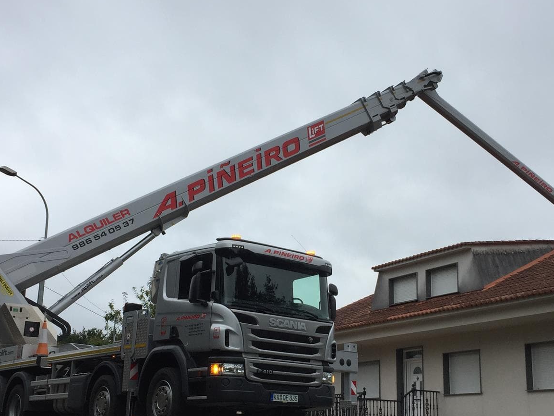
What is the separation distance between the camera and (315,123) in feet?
52.1

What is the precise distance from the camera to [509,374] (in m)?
17.9

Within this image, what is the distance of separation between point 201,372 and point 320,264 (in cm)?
275

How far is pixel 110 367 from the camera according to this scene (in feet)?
40.3

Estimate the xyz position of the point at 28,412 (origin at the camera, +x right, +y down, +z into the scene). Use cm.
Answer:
(-499, 411, 1448)

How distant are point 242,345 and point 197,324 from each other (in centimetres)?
80

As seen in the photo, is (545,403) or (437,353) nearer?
(545,403)

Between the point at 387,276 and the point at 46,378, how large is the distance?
12.3m

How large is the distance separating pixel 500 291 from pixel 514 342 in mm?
1316

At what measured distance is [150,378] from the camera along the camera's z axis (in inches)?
455

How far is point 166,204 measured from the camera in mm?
14488

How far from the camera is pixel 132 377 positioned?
457 inches

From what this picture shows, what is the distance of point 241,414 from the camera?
11.2 meters

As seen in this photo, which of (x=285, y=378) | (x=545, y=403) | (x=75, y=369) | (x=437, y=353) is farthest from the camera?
(x=437, y=353)

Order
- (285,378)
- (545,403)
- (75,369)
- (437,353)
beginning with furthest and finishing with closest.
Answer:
(437,353) → (545,403) → (75,369) → (285,378)

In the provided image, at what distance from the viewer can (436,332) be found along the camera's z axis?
19.2 meters

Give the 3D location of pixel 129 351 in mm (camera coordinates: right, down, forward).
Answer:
(-2401, 2347, 11819)

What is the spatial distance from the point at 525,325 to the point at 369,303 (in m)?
8.54

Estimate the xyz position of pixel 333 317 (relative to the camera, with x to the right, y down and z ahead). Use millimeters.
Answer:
(920, 1791, 11826)

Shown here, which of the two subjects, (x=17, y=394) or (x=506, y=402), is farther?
(x=506, y=402)

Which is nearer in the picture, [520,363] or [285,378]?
[285,378]

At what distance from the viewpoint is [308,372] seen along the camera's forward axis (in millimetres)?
11076

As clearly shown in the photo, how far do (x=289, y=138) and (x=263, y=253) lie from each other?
479 cm
